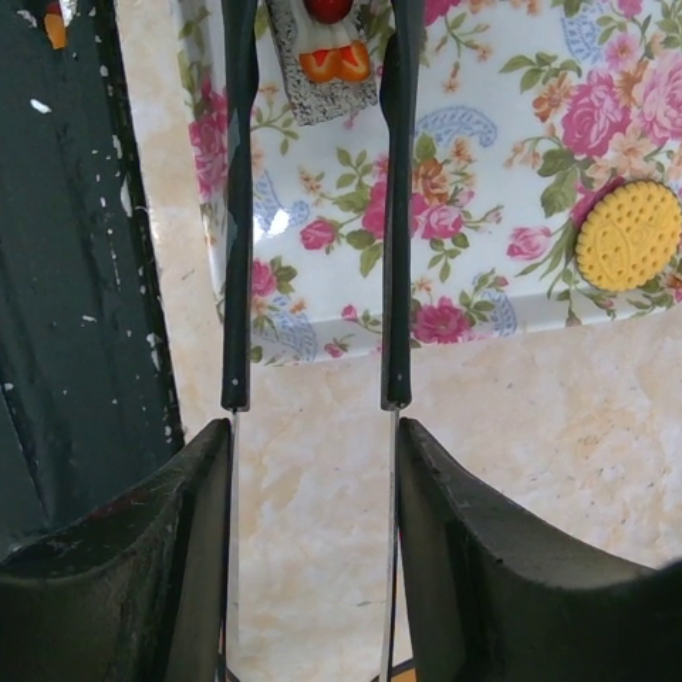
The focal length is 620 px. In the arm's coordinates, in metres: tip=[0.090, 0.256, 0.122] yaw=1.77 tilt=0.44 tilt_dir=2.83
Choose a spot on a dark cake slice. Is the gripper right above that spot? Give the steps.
Dark cake slice: pixel (328, 100)
Spot straight below the gripper: (260, 271)
Error right in the image ≈ 0.019 m
Error up in the image ≈ 0.068 m
Image right, in the arm's axes = (cos(yaw), sin(yaw)) = (cos(1.77), sin(1.77)) = (-0.198, 0.980)
Image up, in the arm's axes = (-sin(yaw), cos(yaw)) = (-0.980, -0.198)
Move = error right × image right + error up × image up = 0.019 × (-0.198, 0.980) + 0.068 × (-0.980, -0.198) = (-0.070, 0.005) m
New position = tip + move = (0.090, 0.256) + (-0.070, 0.005) = (0.020, 0.261) m
Length of the move = √((-0.070)² + 0.005²) = 0.070 m
Lined up (within 0.02 m)? 0.070 ≥ 0.02, so no
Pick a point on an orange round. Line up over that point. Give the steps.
Orange round: pixel (627, 236)
Spot straight below the gripper: (260, 271)
Error right in the image ≈ 0.156 m
Error up in the image ≈ 0.008 m
Image right, in the arm's axes = (cos(yaw), sin(yaw)) = (cos(1.77), sin(1.77)) = (-0.198, 0.980)
Image up, in the arm's axes = (-sin(yaw), cos(yaw)) = (-0.980, -0.198)
Move = error right × image right + error up × image up = 0.156 × (-0.198, 0.980) + 0.008 × (-0.980, -0.198) = (-0.039, 0.151) m
New position = tip + move = (0.090, 0.256) + (-0.039, 0.151) = (0.051, 0.407) m
Length of the move = √((-0.039)² + 0.151²) = 0.156 m
Lined up to begin with (within 0.02 m)? 0.156 ≥ 0.02, so no
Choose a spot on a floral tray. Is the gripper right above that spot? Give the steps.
Floral tray: pixel (527, 284)
Spot straight below the gripper: (260, 271)
Error right in the image ≈ 0.117 m
Error up in the image ≈ -0.015 m
Image right, in the arm's axes = (cos(yaw), sin(yaw)) = (cos(1.77), sin(1.77)) = (-0.198, 0.980)
Image up, in the arm's axes = (-sin(yaw), cos(yaw)) = (-0.980, -0.198)
Move = error right × image right + error up × image up = 0.117 × (-0.198, 0.980) + (-0.015) × (-0.980, -0.198) = (-0.008, 0.118) m
New position = tip + move = (0.090, 0.256) + (-0.008, 0.118) = (0.082, 0.374) m
Length of the move = √((-0.008)² + 0.118²) = 0.118 m
Lined up (within 0.02 m)? 0.118 ≥ 0.02, so no
